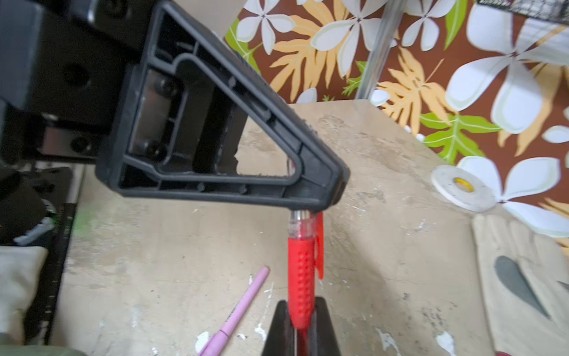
How far into the scene is the spot at pixel (114, 333), counting from the camera? Give it in inches. Roughly is fine.
=> Approximately 9 inches.
Which object has the greater depth, the spot at pixel (75, 259) or the red gel pen at (301, 274)?
=> The spot at pixel (75, 259).
Determine whether the spot at pixel (33, 101) is located at a distance greater than 1.8 inches from the camera.
=> Yes.
Range to the spot at pixel (125, 330)? Give it in inches. Roughly is fine.
=> Approximately 9 inches.
From where this photo was taken, how far away is the spot at pixel (476, 81)? Give it in inches. Roughly is fine.
=> Approximately 19 inches.
Has the spot at pixel (110, 55) got more than 6.8 inches of space between it and the camera?
=> No.
